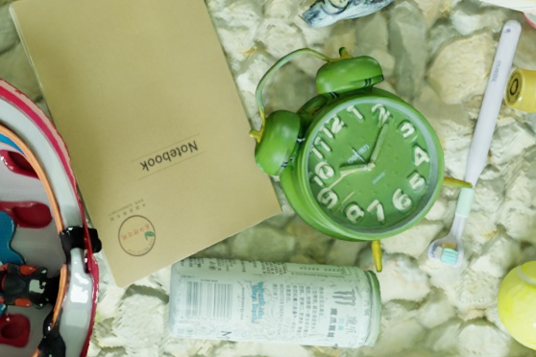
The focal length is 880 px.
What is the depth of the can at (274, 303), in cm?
63.5
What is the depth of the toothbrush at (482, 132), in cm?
65.7
